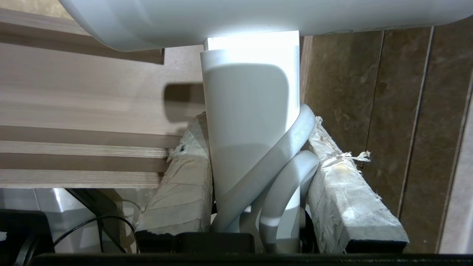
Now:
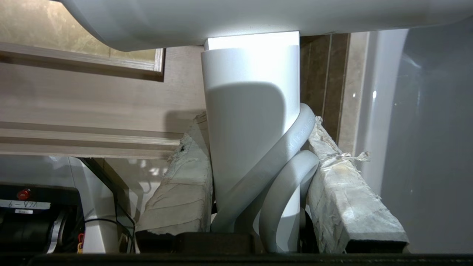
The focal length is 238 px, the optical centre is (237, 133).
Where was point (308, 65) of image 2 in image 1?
[383, 40]
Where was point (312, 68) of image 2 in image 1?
[392, 43]
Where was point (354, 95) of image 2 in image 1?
out of view
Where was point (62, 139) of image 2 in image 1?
[4, 149]
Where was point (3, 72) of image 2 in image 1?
out of view
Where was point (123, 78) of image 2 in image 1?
[107, 58]
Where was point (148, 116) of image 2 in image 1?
[144, 113]
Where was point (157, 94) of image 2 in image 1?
[156, 82]
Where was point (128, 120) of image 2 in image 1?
[114, 119]
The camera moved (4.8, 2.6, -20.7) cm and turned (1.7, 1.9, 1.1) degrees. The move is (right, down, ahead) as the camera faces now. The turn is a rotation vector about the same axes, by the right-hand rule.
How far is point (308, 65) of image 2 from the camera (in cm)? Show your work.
In image 1: (383, 40)
Lens distortion: small
With the camera's turn undone = (383, 40) rotated by (-1.7, -1.9, -1.1) degrees = (369, 47)
Parallax in x = 369 − 308 = 61 px
Pixels from centre = 369 − 237 = 132 px
Depth = (focal length × move right − pixels from centre × move ahead) / parallax = (238 × 4.8 − 132 × (-20.7)) / 61 = (1142.4 − (-2732.4)) / 61 = 3874.8 / 61 = 63.5 cm
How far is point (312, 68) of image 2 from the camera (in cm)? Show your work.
In image 1: (392, 43)
Lens distortion: small
With the camera's turn undone = (392, 43) rotated by (-1.7, -1.9, -1.1) degrees = (378, 50)
Parallax in x = 378 − 312 = 66 px
Pixels from centre = 378 − 237 = 141 px
Depth = (focal length × move right − pixels from centre × move ahead) / parallax = (238 × 4.8 − 141 × (-20.7)) / 66 = (1142.4 − (-2918.7)) / 66 = 4061.1 / 66 = 61.5 cm
